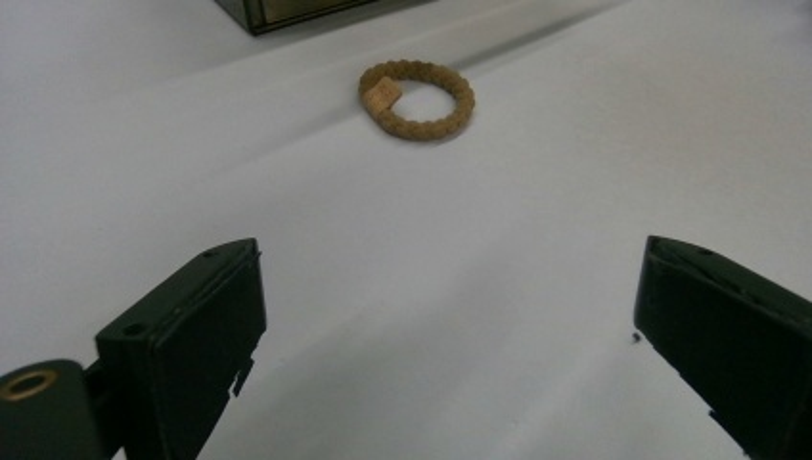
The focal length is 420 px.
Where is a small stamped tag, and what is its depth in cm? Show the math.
Location: (383, 92)
Edge pixels: (366, 109), (396, 85)
Size in pixels = sqrt((396 - 366)**2 + (109 - 85)**2) = 38 px
Physical size ~ 1.8 cm
Distance from the camera = focal length * physical size / size in pixels = 420 * 1.8 / 38 = 19.9 cm
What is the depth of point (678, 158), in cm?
20.6
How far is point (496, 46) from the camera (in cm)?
24.9
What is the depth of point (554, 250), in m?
0.164
